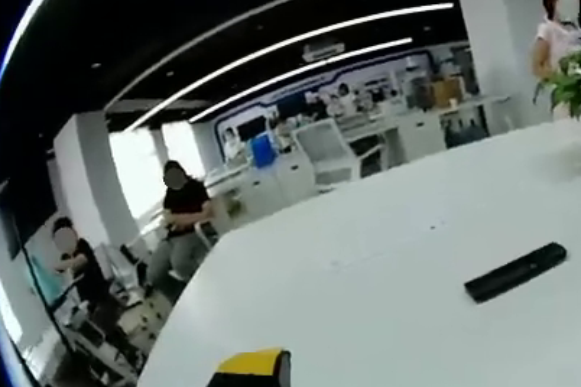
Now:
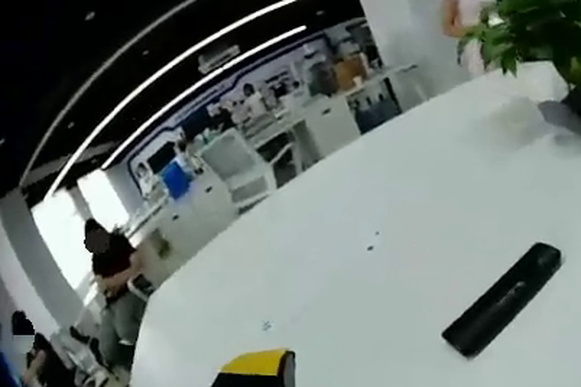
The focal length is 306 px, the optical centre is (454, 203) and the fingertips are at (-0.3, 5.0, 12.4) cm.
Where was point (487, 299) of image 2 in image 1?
[504, 269]
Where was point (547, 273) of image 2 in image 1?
[553, 262]
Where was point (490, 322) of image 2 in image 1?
[502, 284]
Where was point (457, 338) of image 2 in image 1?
[473, 289]
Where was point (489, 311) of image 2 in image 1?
[502, 277]
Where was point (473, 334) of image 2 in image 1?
[487, 289]
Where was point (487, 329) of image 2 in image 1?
[498, 288]
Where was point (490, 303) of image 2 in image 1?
[505, 272]
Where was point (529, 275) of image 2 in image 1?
[540, 260]
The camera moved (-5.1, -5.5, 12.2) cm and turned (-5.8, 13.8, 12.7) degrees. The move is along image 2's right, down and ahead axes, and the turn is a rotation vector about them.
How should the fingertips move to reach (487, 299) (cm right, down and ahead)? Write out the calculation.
In image 1: (504, 269)
Lens distortion: small
Without the rotation = (504, 269) rotated by (5.8, -13.8, -12.7) degrees = (440, 232)
Parallax in y = 232 − 299 = -67 px
Pixels from centre = 232 − 203 = 29 px
Depth = (focal length × move down − pixels from centre × move ahead) ÷ parallax = (306 × (-5.5) − 29 × 12.2) ÷ (-67) = (-1683 − 353.8) ÷ (-67) = -2036.8 ÷ (-67) = 30.4 cm
Right of the camera ≈ 3.5 cm
Down from the camera ≈ 9.9 cm
From the fingertips = (right, down, depth) − fingertips = (3.5, 9.9, 30.4) − (-0.3, 5.0, 12.4) = (3.8, 4.9, 18.0) cm
If I closed now, would that point be between the fingertips? no
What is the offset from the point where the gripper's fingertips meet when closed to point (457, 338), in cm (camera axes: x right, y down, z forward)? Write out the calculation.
In image 1: (473, 289)
Lens distortion: too large to triangulate
Depth ≈ 26.9 cm
Right of the camera ≈ 0.3 cm
Down from the camera ≈ 12.7 cm
From the fingertips = (right, down, depth) − fingertips = (0.3, 12.7, 26.9) − (-0.3, 5.0, 12.4) = (0.6, 7.7, 14.5) cm
If I closed now, would that point be between the fingertips? no
